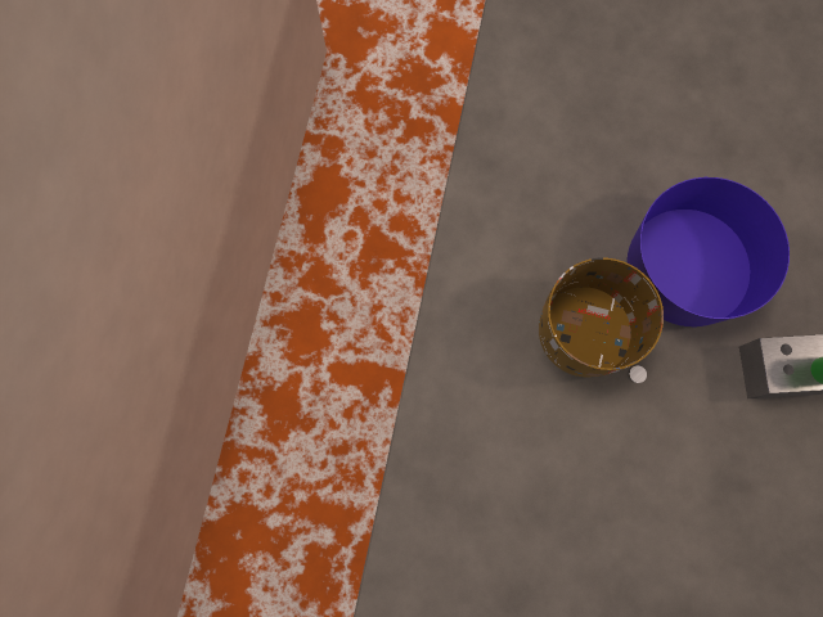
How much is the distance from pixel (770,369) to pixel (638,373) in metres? 0.126 metres
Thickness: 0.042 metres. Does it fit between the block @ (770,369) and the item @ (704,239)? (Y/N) N
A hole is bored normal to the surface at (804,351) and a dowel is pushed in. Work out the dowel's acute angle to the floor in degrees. 90°
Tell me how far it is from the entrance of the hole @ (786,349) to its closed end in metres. 0.011 metres
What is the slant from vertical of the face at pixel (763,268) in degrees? 6°
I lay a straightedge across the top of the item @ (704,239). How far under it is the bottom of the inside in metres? 0.071 metres
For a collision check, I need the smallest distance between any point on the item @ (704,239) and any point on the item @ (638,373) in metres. 0.058 metres
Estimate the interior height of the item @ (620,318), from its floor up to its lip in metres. 0.086 metres
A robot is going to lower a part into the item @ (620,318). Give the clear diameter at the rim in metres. 0.107 metres
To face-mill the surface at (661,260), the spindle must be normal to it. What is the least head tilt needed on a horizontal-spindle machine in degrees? 90°
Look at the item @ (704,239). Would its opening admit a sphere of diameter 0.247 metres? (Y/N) N
